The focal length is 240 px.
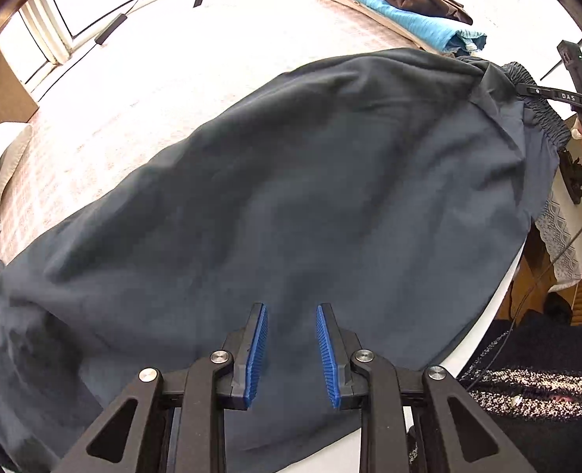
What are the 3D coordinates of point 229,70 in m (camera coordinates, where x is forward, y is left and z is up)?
(0.220, 0.070, 0.190)

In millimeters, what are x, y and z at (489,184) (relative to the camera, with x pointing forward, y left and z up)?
(199, -224, 62)

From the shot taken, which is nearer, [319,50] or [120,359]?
[120,359]

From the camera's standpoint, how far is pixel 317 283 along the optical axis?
172 mm

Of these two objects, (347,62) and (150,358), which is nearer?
(150,358)

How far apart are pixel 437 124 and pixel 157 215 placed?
0.283 metres

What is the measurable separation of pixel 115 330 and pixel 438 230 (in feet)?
0.944

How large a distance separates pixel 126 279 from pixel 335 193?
0.179 m

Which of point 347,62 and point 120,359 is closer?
point 120,359

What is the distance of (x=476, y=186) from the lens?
0.653 feet

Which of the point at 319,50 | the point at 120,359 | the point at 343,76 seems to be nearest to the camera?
the point at 120,359

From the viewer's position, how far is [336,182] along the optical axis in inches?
7.15

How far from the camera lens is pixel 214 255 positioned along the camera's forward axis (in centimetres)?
16.8

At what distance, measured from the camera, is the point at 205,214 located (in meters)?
0.169

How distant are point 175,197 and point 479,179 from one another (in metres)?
0.297

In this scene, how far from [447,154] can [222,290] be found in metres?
0.249

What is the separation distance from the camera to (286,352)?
0.530ft

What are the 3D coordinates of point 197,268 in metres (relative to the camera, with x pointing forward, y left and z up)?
(0.166, 0.068, -0.023)

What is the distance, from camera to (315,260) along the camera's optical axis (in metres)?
0.174

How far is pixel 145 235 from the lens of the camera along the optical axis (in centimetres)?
16.1

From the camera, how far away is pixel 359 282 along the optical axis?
174 mm

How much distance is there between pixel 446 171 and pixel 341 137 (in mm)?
116

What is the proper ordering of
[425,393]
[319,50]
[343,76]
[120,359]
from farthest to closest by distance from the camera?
[319,50] → [343,76] → [120,359] → [425,393]
